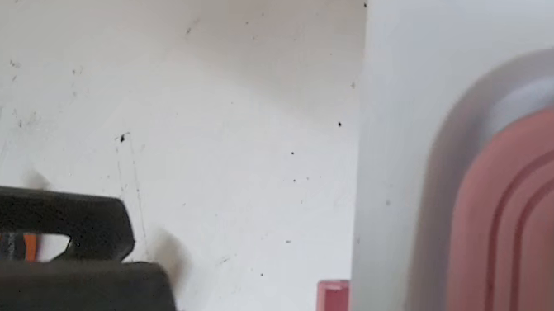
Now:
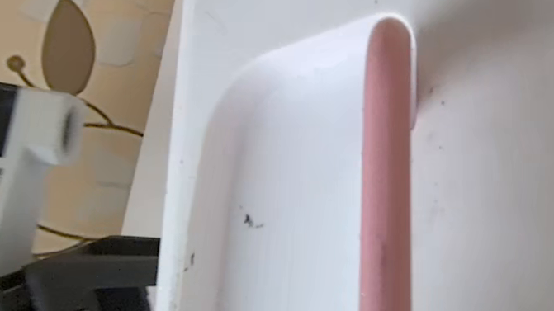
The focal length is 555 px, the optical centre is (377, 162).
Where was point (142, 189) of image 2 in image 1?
out of view
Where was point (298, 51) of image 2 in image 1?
moved
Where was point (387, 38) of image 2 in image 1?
moved
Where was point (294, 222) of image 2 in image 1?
moved
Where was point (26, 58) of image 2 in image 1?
out of view
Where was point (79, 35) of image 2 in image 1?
out of view
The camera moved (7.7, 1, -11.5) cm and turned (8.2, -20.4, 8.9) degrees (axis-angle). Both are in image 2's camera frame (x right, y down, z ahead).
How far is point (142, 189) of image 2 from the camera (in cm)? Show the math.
Same point in image 1: out of view, so can't triangulate
Depth ≈ 64.9 cm
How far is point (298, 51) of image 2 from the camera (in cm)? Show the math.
Same point in image 1: it moved, so can't triangulate
Depth ≈ 14.4 cm
